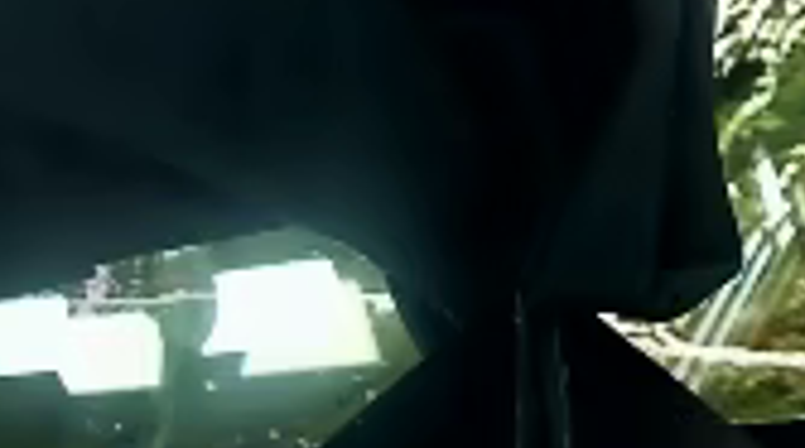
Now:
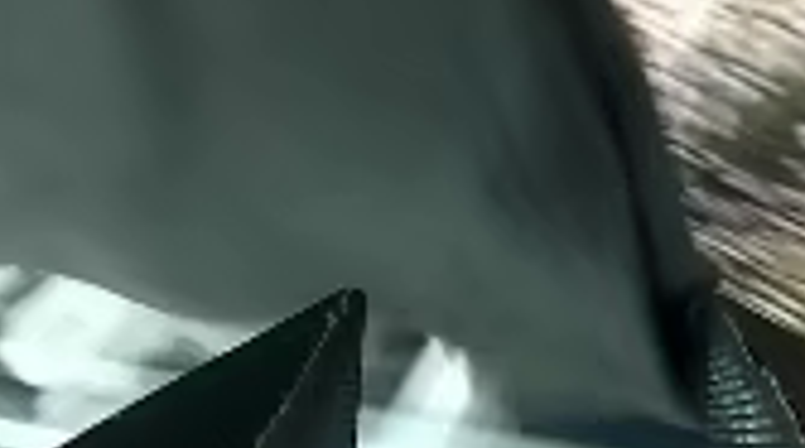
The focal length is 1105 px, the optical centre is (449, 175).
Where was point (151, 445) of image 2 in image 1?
on the gripper
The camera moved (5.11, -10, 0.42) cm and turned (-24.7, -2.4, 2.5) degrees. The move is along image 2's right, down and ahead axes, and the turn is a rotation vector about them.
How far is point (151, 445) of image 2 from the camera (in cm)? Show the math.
Same point in image 1: it moves with the camera, so can't triangulate
Estimated depth ≈ 11.9 cm
